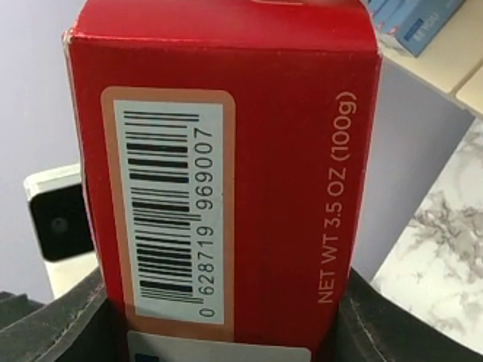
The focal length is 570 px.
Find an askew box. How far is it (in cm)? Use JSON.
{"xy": [223, 99], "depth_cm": 8.7}
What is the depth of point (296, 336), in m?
0.109
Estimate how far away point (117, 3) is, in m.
0.093
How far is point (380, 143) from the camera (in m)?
0.823
